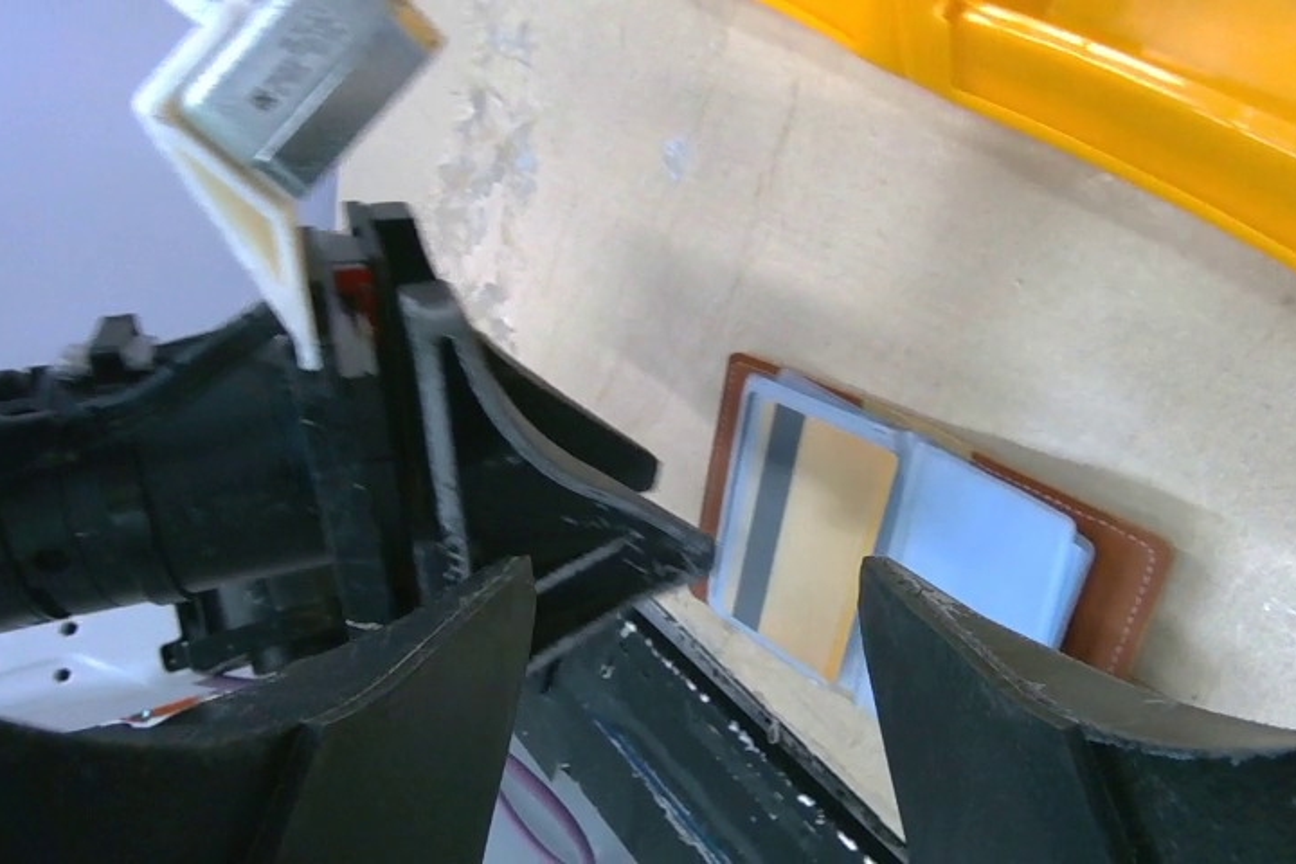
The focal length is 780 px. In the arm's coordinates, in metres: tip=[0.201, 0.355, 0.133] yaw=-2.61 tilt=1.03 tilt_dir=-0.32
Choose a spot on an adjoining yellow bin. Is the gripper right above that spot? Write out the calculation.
Adjoining yellow bin: at (1262, 107)
Spot straight below the gripper: (973, 507)
Error right in the image: about 0.070 m
Error up in the image: about 0.087 m
Image right, in the arm's axes = (cos(yaw), sin(yaw)) = (cos(-2.61), sin(-2.61)) = (-0.862, -0.507)
Image up, in the arm's axes = (-sin(yaw), cos(yaw)) = (0.507, -0.862)
Move = error right * image right + error up * image up = 0.070 * (-0.862, -0.507) + 0.087 * (0.507, -0.862) = (-0.016, -0.110) m
Goal = tip + move = (0.201, 0.355) + (-0.016, -0.110) = (0.185, 0.245) m
Length of the move = sqrt((-0.016)^2 + (-0.110)^2) = 0.111 m
Lined up (within 0.02 m)? 0.111 >= 0.02, so no
